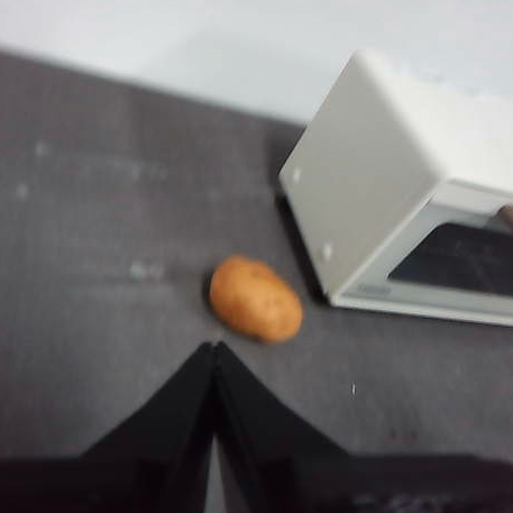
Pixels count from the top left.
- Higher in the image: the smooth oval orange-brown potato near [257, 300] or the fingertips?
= The smooth oval orange-brown potato near [257, 300]
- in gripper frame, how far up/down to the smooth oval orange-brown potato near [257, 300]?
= Down 12.4cm
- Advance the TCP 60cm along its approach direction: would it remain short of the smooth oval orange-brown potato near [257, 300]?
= No
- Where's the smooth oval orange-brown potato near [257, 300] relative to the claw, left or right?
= right
